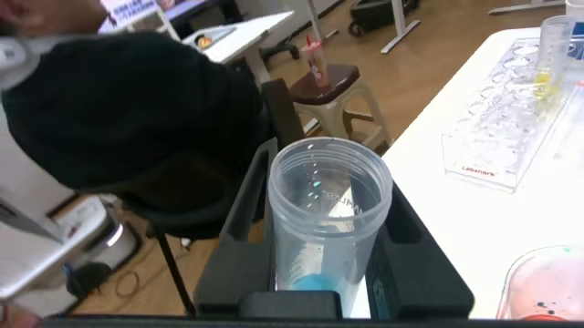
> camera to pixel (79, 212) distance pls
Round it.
169 cm
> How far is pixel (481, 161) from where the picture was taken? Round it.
37 cm
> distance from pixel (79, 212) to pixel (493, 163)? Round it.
199 cm
